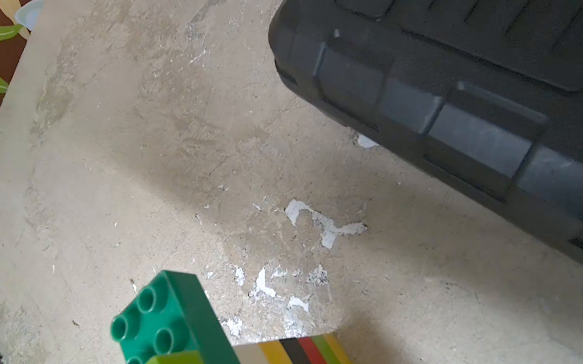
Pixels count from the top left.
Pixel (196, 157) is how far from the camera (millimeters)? 319 mm
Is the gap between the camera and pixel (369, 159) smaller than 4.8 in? nope
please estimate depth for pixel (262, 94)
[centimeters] 30.5 cm
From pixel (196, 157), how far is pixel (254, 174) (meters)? 0.066 m
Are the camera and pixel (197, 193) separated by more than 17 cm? yep
